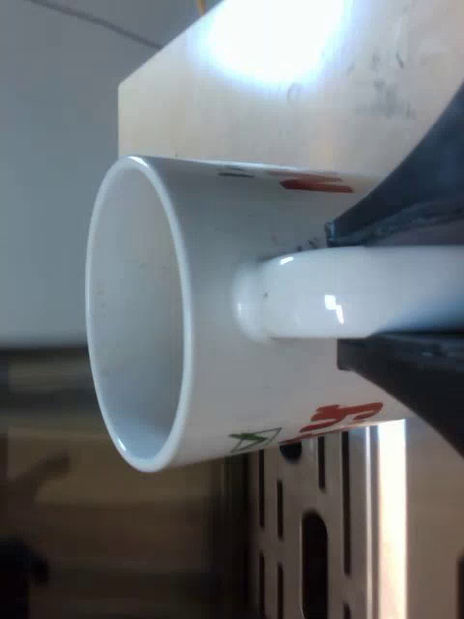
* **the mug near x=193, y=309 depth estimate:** 127 mm
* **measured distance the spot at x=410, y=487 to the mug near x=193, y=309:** 162 mm
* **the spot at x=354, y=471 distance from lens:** 267 mm
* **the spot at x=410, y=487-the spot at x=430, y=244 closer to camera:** the spot at x=430, y=244
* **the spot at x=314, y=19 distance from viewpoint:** 384 mm
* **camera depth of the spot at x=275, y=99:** 419 mm
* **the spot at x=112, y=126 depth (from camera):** 1111 mm
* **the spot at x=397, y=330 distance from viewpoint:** 98 mm
